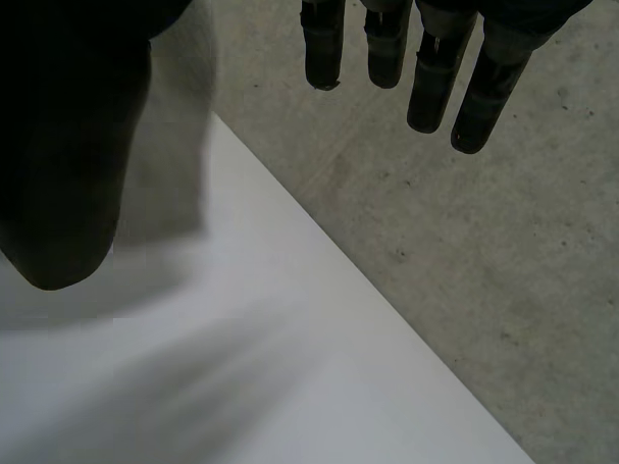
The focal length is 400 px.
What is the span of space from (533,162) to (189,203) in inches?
19.02

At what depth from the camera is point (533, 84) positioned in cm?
56.1

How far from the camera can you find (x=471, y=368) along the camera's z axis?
650 millimetres

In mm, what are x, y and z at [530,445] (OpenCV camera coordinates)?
(345, 332, 622)

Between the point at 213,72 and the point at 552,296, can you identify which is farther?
the point at 213,72

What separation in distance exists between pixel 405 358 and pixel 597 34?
510 mm

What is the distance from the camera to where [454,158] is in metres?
0.62

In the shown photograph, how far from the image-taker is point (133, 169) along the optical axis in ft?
1.65

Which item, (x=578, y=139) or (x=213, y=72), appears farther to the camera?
(x=213, y=72)

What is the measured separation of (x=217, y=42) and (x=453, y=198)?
1.804ft

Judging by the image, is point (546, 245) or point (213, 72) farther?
point (213, 72)

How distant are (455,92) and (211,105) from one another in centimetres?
47.4

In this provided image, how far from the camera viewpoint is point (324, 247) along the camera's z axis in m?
0.69

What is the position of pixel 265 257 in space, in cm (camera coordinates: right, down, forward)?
(-5.9, 3.4, 54.1)

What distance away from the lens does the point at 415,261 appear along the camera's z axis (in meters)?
0.67

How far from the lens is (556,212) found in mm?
568

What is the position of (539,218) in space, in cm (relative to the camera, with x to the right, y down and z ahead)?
(33.2, -1.9, 57.8)

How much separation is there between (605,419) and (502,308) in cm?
20.1

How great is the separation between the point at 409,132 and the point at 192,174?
1.137 feet

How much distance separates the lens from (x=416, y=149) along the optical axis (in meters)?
0.65

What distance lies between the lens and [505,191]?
1.951 ft
